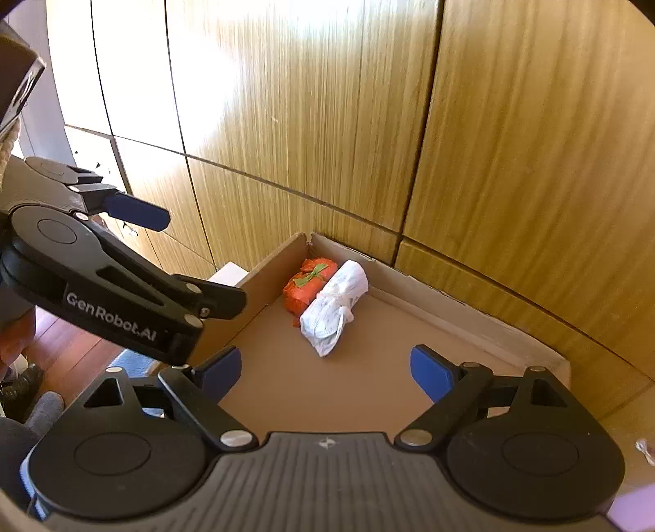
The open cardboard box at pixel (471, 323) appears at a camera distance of 30.6 cm.
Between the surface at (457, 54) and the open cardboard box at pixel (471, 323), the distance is 26.7 cm.
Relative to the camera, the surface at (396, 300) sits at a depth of 33.9 cm.
